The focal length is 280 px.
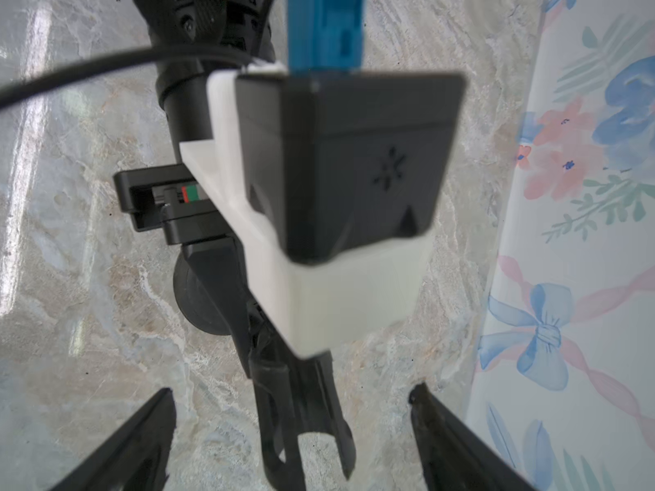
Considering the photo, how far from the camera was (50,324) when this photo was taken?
0.220 meters

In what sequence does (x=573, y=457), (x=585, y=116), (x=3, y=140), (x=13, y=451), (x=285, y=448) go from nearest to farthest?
1. (x=285, y=448)
2. (x=3, y=140)
3. (x=13, y=451)
4. (x=573, y=457)
5. (x=585, y=116)

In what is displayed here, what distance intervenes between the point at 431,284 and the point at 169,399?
410mm

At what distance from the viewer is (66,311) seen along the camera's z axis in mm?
225

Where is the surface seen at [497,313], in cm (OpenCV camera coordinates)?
(29.4, 11.2, 52.1)

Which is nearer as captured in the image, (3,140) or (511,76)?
(3,140)

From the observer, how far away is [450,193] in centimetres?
43.8

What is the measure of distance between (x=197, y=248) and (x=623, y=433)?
0.541m

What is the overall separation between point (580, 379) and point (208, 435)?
0.497 m

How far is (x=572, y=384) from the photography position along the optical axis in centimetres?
42.7

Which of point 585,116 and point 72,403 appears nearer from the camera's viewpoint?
point 72,403

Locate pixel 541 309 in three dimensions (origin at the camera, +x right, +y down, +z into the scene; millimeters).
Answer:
(329, 94, 470)

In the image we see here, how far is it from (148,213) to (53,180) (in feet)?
0.645

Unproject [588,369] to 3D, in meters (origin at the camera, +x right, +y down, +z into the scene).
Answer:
(0.351, 0.157, 0.417)

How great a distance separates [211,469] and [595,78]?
719 millimetres

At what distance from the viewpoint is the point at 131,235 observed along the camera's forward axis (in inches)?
9.59

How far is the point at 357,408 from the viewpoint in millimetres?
399

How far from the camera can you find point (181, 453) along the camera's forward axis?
0.287 metres

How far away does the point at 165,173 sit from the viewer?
9.8 cm

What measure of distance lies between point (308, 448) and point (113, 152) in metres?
0.398

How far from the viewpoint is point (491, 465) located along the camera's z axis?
0.068m

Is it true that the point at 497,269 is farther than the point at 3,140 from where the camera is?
Yes

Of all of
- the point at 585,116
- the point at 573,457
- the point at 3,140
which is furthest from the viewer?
the point at 585,116
